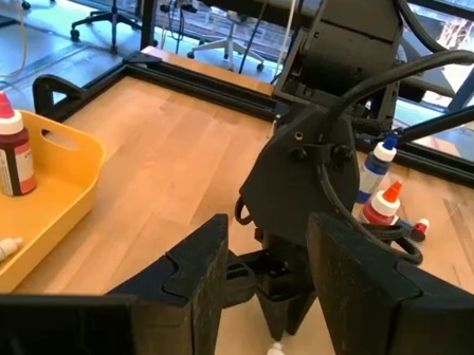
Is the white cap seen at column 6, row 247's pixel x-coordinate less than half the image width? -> Yes.
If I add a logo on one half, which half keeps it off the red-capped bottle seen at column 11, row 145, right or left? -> Right.
